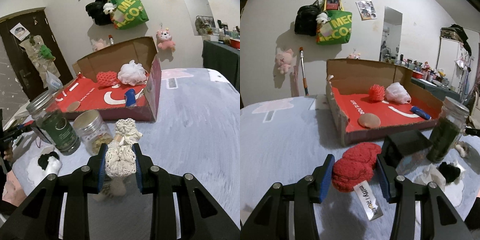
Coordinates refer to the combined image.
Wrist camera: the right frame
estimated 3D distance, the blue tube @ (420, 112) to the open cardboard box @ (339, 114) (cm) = 29
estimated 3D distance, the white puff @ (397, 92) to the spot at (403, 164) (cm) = 32
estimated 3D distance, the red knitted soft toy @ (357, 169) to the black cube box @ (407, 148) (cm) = 7
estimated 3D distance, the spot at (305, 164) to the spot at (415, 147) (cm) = 16
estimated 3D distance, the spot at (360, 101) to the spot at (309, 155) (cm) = 26
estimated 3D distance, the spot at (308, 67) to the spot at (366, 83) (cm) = 92
